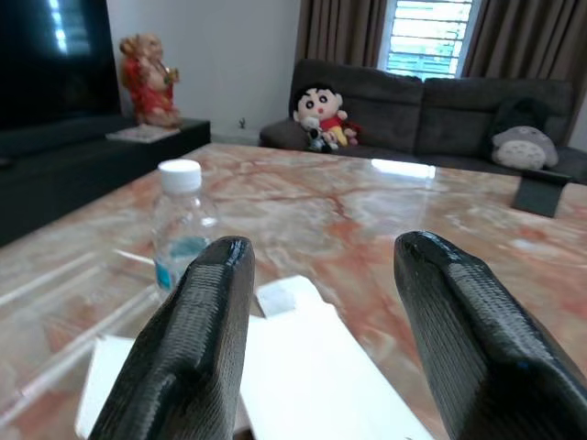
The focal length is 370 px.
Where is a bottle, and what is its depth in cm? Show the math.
Location: (184, 215)
Edges: (153, 226), (216, 226)
Span in the image = 216 - 153 = 63 px
Physical span: about 4.6 cm
Depth = focal length * physical span / span in the image = 370 * 4.6 / 63 = 27.0 cm
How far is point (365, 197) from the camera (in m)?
0.620
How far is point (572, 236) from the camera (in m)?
0.527
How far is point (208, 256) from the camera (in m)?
0.082
